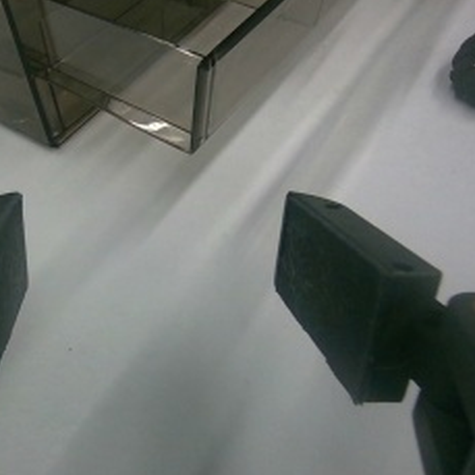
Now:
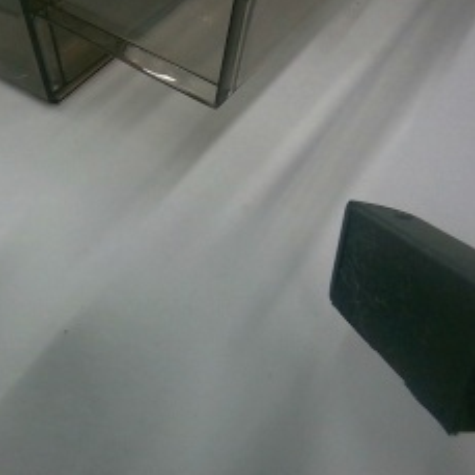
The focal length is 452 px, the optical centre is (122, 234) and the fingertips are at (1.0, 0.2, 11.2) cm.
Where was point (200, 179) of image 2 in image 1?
[183, 213]
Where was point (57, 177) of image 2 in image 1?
[59, 213]
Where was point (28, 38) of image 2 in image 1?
[30, 94]
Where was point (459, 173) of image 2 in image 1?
[411, 198]
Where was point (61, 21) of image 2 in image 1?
[58, 81]
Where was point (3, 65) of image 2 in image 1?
[4, 110]
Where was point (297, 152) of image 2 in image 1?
[269, 185]
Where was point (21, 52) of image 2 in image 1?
[23, 103]
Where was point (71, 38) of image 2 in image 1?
[65, 92]
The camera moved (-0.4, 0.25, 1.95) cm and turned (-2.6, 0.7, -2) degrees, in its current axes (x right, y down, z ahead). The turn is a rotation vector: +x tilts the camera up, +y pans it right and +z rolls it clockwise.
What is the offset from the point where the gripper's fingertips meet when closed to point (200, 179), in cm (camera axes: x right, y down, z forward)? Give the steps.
Match in image 1: (183, 213)
Lens distortion: small
Without the rotation = (183, 213) rotated by (2.6, -0.7, 2) degrees = (179, 194)
Shift in x = 179 - 200 = -21 px
Pixels from centre = 179 - 122 = 57 px
Depth = (focal length · move right - pixels from centre · move ahead) / shift = (452 · (-0.4) - 57 · 1.95) / (-21) = (-180.8 - 111.15) / (-21) = -291.95 / (-21) = 13.9 cm
Right of the camera = (x - centre x) · depth / focal length = (200 - 122) · 13.9 / 452 = 2.4 cm
Down from the camera = (y - centre y) · depth / focal length = (179 - 234) · 13.9 / 452 = -1.7 cm
From the fingertips = (right, down, depth) - fingertips = (2.4, -1.7, 13.9) - (1.0, 0.2, 11.2) = (1.4, -1.9, 2.7) cm
Between the fingers? no
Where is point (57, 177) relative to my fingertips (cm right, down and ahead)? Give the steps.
Match in image 1: (59, 213)
Lens distortion: small
Without the rotation = (59, 213) rotated by (2.6, -0.7, 2) degrees = (54, 190)
Shift in y = 190 - 177 = 13 px
Pixels from centre = 190 - 234 = -44 px
Depth = (focal length · move down - pixels from centre · move ahead) / shift = (452 · 0.25 - (-44) · 1.95) / 13 = (113 - (-85.8)) / 13 = 198.8 / 13 = 15.3 cm
Right of the camera = (x - centre x) · depth / focal length = (57 - 122) · 15.3 / 452 = -2.2 cm
Down from the camera = (y - centre y) · depth / focal length = (177 - 234) · 15.3 / 452 = -1.9 cm
From the fingertips = (right, down, depth) - fingertips = (-2.2, -1.9, 15.3) - (1.0, 0.2, 11.2) = (-3.2, -2.1, 4.1) cm
Between the fingers? no
